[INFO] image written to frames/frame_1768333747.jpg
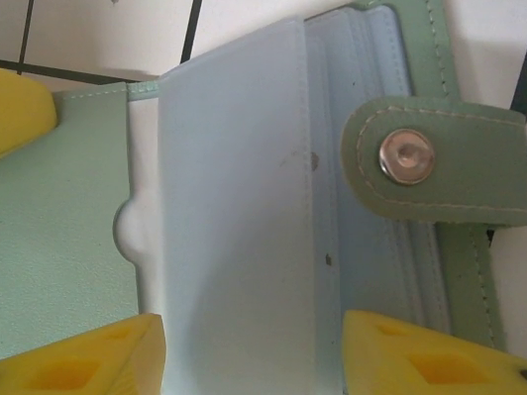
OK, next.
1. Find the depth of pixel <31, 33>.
0.18 metres.
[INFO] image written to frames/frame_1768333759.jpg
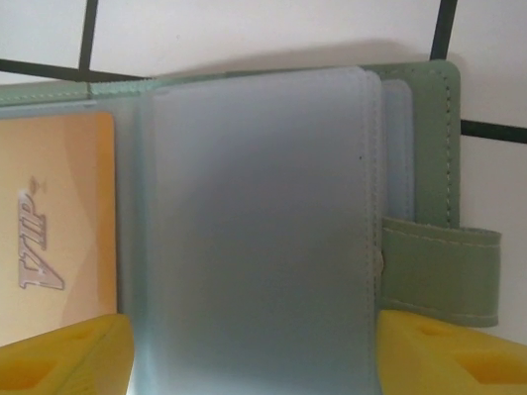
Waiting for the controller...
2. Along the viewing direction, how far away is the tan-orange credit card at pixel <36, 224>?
0.11 metres.
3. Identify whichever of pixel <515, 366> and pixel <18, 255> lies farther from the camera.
Pixel <18, 255>.
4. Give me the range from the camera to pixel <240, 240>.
0.10 metres.
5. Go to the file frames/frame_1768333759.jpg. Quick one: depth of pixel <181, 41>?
0.11 metres.
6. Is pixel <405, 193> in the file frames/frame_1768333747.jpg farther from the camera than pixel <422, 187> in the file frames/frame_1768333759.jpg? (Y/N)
N.
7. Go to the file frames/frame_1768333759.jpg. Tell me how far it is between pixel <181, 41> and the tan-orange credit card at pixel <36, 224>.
0.07 metres.
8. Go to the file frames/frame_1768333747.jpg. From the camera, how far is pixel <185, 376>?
0.11 metres.
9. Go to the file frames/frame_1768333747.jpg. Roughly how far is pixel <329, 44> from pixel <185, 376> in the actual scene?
0.10 metres.
